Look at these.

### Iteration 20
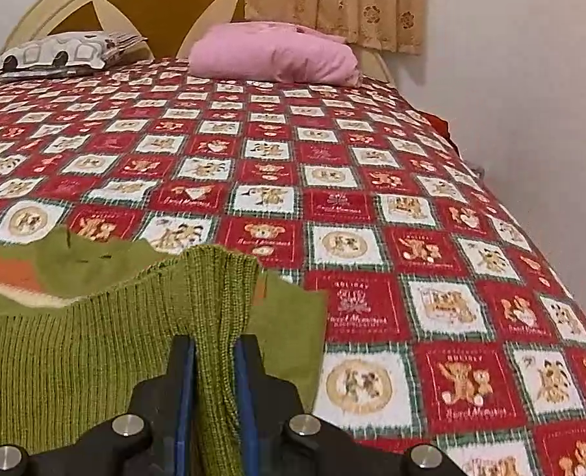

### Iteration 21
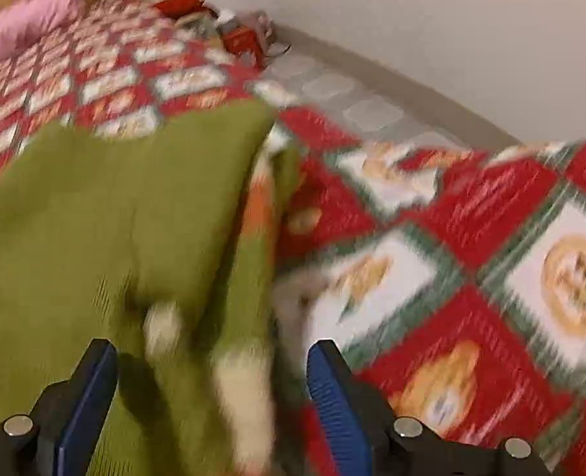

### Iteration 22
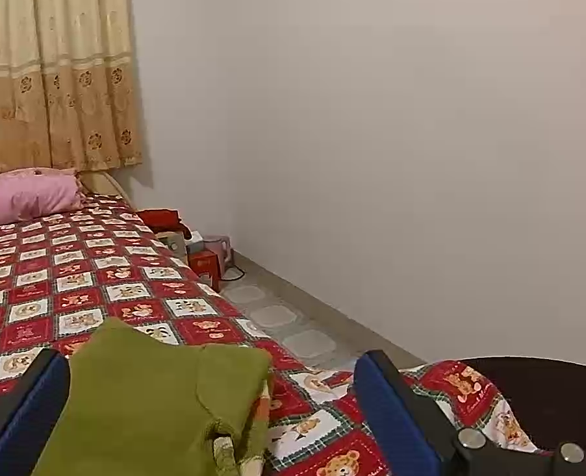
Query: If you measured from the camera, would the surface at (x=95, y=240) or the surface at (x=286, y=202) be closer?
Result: surface at (x=95, y=240)
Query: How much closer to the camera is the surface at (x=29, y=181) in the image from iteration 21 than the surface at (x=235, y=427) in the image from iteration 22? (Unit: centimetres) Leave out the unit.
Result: 8.0
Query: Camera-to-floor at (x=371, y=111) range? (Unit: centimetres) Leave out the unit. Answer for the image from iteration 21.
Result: 131.8
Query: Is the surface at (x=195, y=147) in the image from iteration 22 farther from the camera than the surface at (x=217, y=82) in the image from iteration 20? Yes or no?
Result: yes
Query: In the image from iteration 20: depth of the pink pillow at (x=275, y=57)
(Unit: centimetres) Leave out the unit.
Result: 101.2
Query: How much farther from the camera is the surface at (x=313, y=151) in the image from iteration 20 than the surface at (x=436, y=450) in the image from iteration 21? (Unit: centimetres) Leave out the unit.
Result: 56.9
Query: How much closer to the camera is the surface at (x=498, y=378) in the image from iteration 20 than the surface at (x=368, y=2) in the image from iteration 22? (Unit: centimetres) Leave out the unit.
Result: 81.1
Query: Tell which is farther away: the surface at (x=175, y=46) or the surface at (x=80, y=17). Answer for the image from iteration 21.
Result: surface at (x=80, y=17)
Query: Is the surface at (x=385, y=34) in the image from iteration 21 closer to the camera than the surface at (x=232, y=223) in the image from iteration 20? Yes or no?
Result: no
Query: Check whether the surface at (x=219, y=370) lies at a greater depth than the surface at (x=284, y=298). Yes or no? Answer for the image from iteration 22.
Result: no
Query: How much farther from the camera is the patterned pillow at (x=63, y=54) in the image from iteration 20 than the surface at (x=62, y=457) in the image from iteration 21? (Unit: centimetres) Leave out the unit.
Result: 102.7
